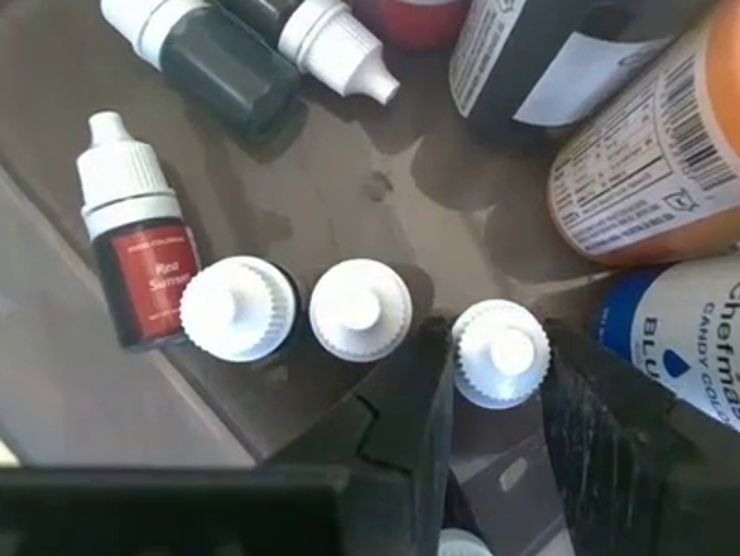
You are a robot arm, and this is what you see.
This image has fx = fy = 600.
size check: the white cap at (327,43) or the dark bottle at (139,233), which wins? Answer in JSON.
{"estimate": "dark bottle"}
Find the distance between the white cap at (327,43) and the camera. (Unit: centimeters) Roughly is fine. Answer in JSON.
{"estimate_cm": 13}
